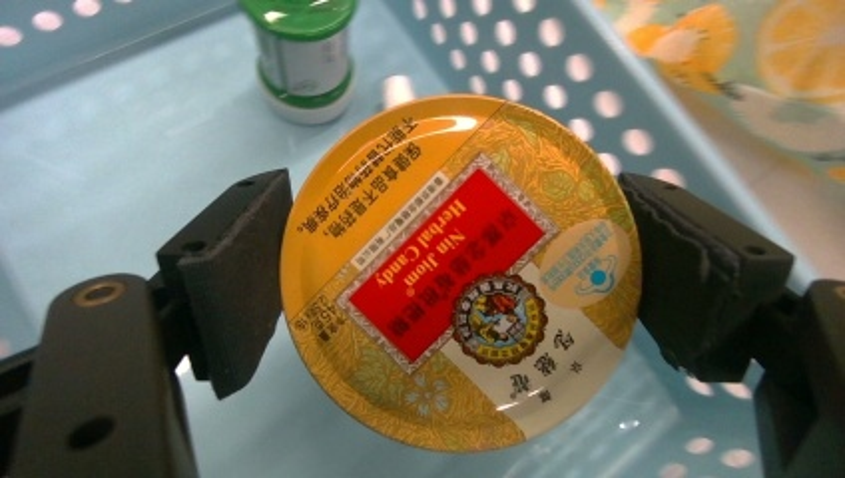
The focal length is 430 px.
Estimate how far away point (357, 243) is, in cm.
7.8
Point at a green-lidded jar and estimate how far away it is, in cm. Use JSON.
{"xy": [299, 24], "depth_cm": 14.0}
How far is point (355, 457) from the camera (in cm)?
16.0
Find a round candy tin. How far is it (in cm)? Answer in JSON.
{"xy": [461, 245], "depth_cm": 7.7}
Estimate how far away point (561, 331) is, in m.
0.08
